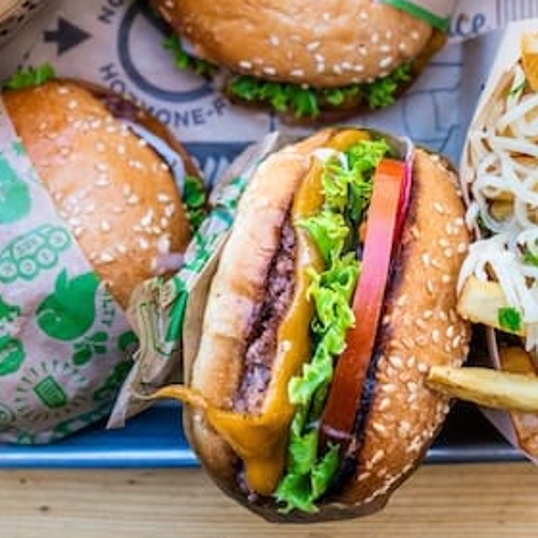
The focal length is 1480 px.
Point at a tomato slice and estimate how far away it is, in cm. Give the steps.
Location: (367, 296)
Edges: (335, 440), (396, 162)
Size in the image = √((396 − 335)² + (440 − 162)²) = 285 px
Physical size ≈ 7.4 cm
Distance from the camera = focal length × physical size ÷ size in the image = 1480 × 7.4 ÷ 285 = 38.4 cm
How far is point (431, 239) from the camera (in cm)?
39.4
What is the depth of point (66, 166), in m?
0.436
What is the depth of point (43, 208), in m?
0.429
